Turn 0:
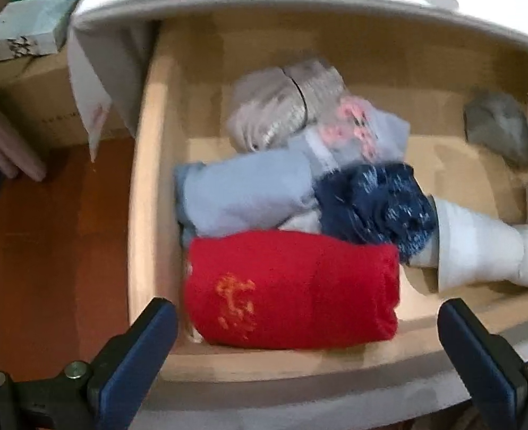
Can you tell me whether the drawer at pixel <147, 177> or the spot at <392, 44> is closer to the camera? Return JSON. {"result": "drawer at pixel <147, 177>"}
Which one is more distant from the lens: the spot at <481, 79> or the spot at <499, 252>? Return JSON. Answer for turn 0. {"result": "spot at <481, 79>"}
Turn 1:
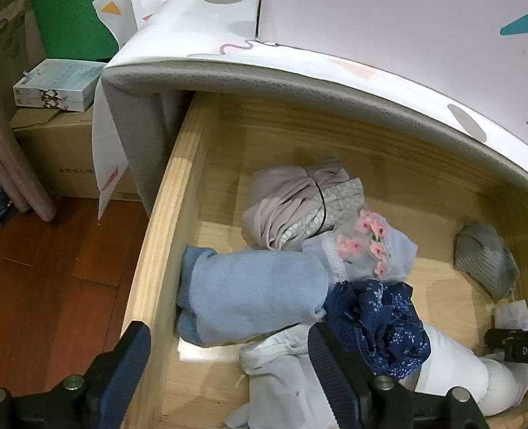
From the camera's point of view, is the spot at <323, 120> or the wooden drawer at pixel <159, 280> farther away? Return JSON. {"result": "spot at <323, 120>"}
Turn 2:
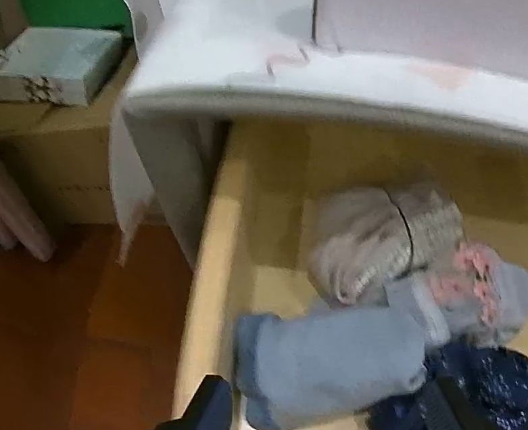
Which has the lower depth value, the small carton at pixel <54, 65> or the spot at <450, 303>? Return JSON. {"result": "spot at <450, 303>"}
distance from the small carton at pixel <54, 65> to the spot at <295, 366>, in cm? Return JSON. {"result_cm": 52}
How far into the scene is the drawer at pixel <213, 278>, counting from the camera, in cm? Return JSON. {"result_cm": 19}
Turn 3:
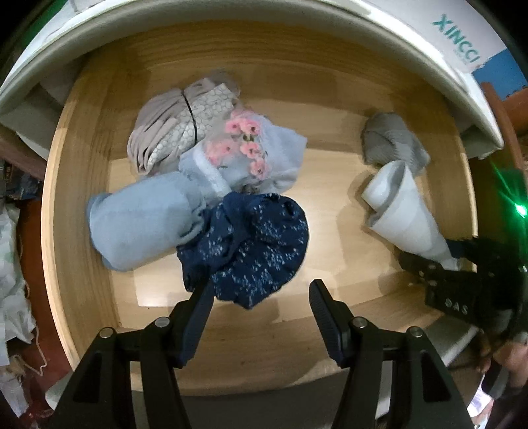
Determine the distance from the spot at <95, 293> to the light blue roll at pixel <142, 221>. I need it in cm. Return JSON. {"result_cm": 9}
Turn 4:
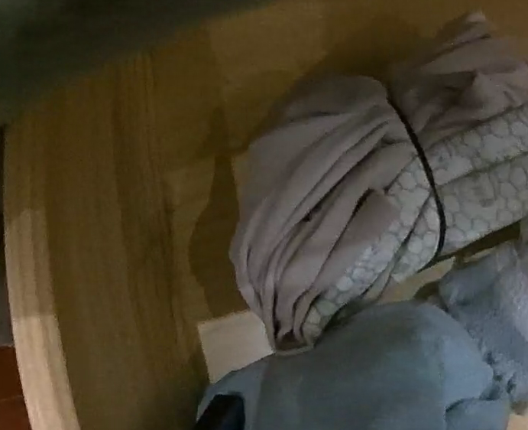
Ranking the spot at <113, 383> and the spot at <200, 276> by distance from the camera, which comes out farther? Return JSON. {"result": "spot at <200, 276>"}
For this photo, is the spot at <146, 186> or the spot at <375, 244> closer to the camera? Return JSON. {"result": "spot at <375, 244>"}
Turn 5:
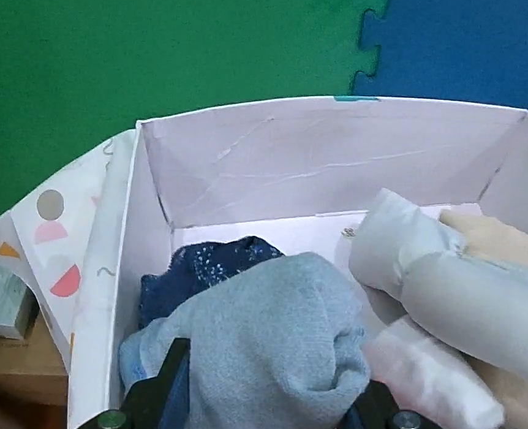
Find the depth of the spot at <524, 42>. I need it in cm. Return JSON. {"result_cm": 35}
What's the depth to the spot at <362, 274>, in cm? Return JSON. {"result_cm": 26}
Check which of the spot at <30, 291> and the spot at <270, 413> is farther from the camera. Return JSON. {"result": "spot at <30, 291>"}
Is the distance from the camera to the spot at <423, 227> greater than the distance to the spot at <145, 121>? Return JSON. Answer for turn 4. {"result": false}
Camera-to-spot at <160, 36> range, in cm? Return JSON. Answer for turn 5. {"result_cm": 34}
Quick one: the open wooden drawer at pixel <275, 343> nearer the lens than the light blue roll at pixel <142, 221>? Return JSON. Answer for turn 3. {"result": false}
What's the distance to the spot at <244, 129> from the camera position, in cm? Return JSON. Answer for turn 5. {"result_cm": 24}
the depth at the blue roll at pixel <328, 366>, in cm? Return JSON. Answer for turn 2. {"result_cm": 19}
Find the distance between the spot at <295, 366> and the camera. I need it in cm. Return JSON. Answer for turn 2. {"result_cm": 19}
